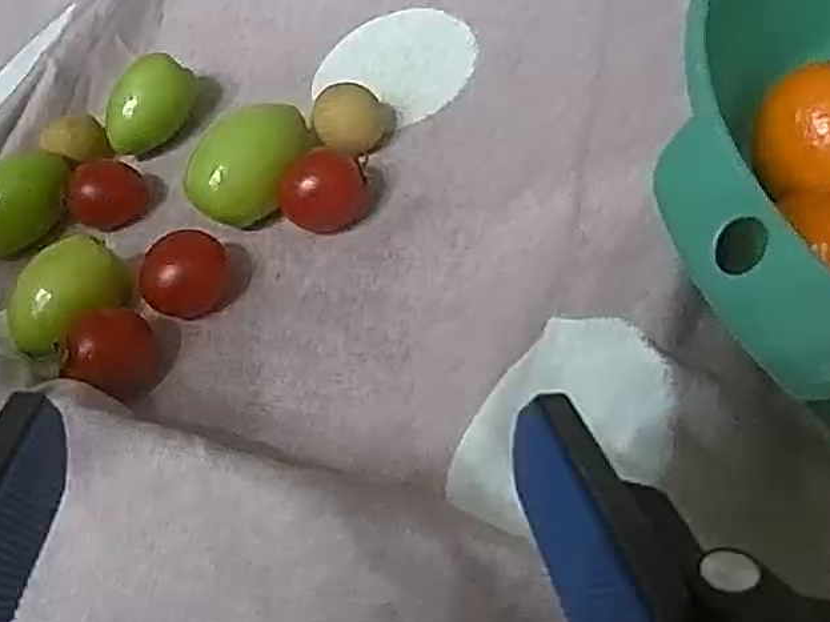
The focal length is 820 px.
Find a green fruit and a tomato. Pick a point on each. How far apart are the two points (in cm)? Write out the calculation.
Green fruit: pixel (231, 179), depth ≈ 27.6 cm
Tomato: pixel (187, 269), depth ≈ 26.0 cm
Difference across the image ≈ 3.2 cm
Depth difference = 27.6 - 26.0 = 1.6 cm
Distance = √(difference across the image² + depth difference²) = √(3.2² + 1.6²) = 3.6 cm
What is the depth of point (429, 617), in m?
0.158
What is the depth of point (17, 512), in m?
0.093
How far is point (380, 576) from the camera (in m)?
0.165
